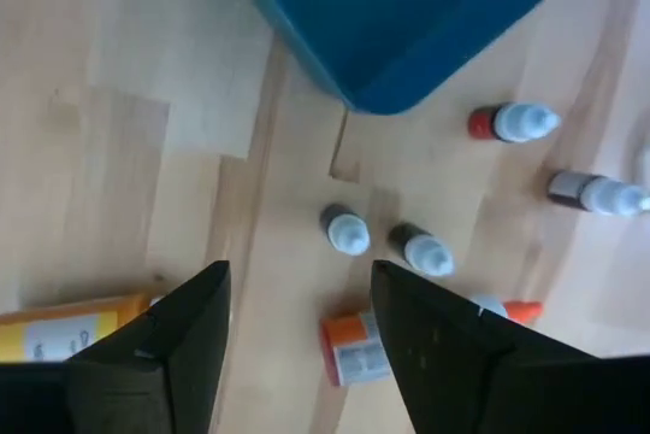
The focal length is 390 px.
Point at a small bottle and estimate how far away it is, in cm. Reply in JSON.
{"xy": [516, 122], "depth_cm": 17.1}
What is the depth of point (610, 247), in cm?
22.5
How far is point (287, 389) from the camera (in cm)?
23.5
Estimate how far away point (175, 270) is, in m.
0.217
